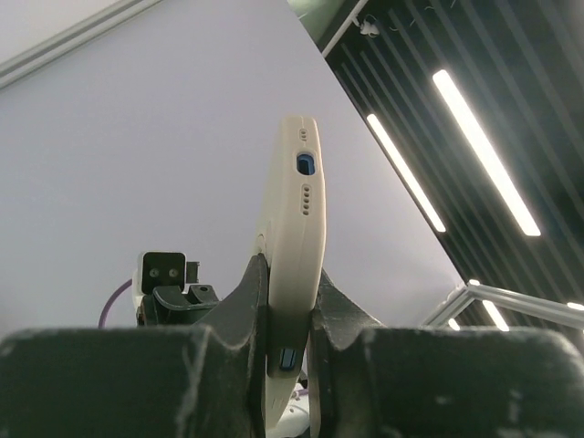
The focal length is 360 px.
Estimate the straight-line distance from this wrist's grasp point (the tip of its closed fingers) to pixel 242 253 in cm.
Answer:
69.5

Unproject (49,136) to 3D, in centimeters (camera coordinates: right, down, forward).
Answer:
(-50.9, -17.7, 73.1)

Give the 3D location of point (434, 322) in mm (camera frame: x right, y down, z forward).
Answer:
(365, 264, 928)

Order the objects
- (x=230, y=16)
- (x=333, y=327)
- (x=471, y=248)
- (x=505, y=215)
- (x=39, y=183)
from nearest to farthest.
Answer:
(x=333, y=327) → (x=39, y=183) → (x=230, y=16) → (x=505, y=215) → (x=471, y=248)

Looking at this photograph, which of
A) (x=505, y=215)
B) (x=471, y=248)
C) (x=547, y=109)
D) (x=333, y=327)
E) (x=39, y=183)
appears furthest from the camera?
(x=471, y=248)

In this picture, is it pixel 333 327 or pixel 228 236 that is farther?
pixel 228 236

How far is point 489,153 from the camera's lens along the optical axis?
2097 millimetres

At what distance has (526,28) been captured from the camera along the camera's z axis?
1562 millimetres

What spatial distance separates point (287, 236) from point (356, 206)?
83.1cm

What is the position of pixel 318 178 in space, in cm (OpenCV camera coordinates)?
(0.6, -1.2, 9.8)

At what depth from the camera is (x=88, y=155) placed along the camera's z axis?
0.749m

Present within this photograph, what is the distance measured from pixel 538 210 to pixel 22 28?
2391 millimetres

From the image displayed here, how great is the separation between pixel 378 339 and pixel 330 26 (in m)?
3.076

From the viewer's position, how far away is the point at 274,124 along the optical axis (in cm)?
85.2

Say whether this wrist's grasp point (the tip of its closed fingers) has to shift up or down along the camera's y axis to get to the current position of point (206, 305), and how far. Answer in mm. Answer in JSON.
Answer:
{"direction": "down", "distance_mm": 50}

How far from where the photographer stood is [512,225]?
2301 mm

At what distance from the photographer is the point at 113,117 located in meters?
0.762

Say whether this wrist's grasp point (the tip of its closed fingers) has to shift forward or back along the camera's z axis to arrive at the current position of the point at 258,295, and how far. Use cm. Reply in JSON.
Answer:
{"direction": "back", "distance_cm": 5.0}

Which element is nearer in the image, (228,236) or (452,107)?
(228,236)

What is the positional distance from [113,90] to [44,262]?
15.31 inches

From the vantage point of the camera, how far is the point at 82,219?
747 millimetres

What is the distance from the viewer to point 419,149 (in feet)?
8.901

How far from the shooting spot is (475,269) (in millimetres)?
2987

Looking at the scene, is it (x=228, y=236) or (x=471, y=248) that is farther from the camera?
(x=471, y=248)

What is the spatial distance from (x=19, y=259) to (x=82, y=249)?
0.116 meters

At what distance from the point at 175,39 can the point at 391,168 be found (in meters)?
0.601

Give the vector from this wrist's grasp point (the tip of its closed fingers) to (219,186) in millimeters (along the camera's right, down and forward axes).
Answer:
(-172, -98, 669)
